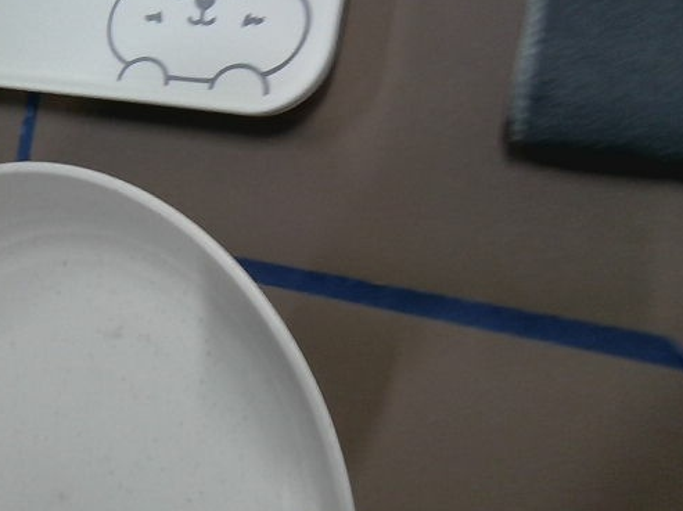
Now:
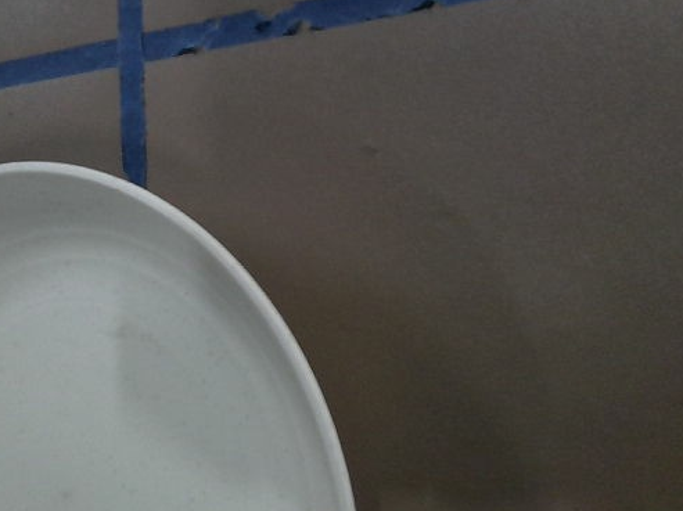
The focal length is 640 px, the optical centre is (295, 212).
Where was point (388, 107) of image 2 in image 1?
hidden
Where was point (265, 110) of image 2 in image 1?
hidden
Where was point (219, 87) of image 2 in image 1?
hidden
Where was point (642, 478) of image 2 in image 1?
out of view
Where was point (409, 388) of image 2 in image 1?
hidden
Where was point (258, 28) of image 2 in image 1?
hidden
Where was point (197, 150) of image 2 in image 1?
hidden
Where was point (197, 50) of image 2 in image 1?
hidden
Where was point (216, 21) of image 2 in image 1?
hidden
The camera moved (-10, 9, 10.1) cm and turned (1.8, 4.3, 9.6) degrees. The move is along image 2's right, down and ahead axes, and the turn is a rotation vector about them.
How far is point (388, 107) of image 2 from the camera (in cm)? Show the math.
Same point in image 1: hidden, so can't triangulate
Depth by eye ≈ 17.6 cm
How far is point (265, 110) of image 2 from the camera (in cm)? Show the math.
Same point in image 1: hidden, so can't triangulate
Depth by eye ≈ 19.0 cm
